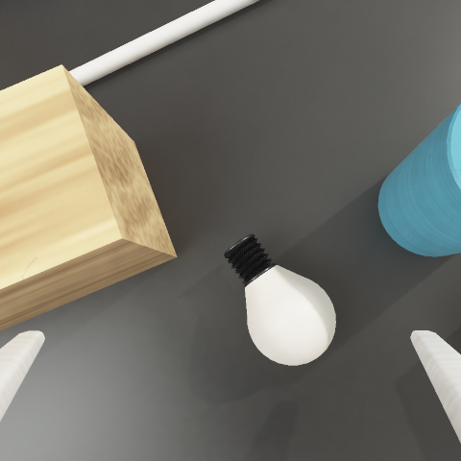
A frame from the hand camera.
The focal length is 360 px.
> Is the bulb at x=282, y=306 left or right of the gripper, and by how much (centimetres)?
Right by 1.4 cm
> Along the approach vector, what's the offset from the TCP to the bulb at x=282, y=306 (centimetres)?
1.0 cm
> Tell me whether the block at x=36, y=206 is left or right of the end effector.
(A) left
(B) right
A
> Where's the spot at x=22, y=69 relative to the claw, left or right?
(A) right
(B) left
B
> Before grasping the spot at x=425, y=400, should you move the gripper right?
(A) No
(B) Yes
B
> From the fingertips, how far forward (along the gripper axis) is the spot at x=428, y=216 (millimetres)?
16 mm
